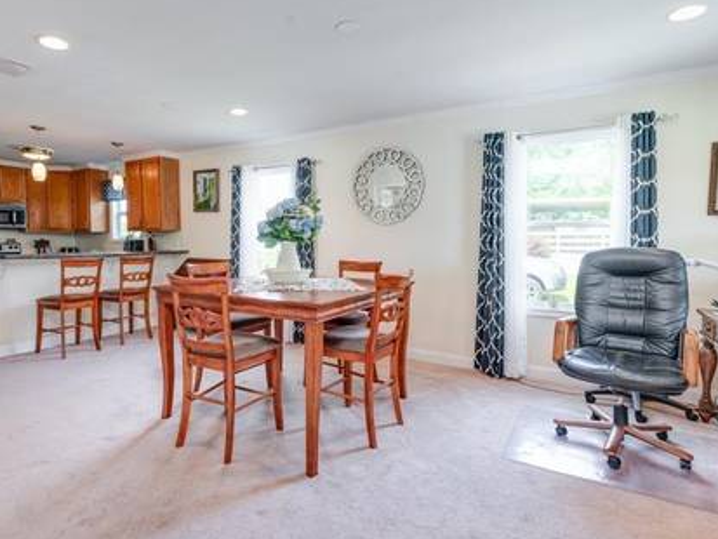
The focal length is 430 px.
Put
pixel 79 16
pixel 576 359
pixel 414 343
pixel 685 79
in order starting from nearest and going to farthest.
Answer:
pixel 79 16
pixel 576 359
pixel 685 79
pixel 414 343

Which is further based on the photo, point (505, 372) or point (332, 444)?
point (505, 372)

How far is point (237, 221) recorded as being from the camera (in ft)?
16.9

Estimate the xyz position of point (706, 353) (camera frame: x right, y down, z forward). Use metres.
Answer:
(2.14, 0.52, 2.87)

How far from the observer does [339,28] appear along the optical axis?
2.29m

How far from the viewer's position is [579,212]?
359 centimetres

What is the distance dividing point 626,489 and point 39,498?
8.99ft

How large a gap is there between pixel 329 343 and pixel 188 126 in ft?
9.86

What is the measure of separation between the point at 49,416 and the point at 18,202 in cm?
496

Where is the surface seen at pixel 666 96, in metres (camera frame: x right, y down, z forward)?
(2.17, -1.24, 3.18)

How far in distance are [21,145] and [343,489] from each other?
18.5 ft

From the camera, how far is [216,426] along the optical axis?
2.66m

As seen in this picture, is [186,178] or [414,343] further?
[186,178]

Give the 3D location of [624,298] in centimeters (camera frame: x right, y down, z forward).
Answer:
(164, 17, 282)

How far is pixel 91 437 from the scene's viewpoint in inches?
97.0

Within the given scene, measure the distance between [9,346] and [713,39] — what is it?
20.1 ft

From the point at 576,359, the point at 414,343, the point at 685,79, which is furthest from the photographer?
the point at 414,343

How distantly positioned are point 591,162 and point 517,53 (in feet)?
4.19

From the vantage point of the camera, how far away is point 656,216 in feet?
10.5

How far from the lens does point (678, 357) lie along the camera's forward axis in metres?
2.67

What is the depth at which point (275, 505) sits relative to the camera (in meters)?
1.94

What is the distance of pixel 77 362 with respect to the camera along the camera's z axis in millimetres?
3853

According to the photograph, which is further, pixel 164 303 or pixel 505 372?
pixel 505 372
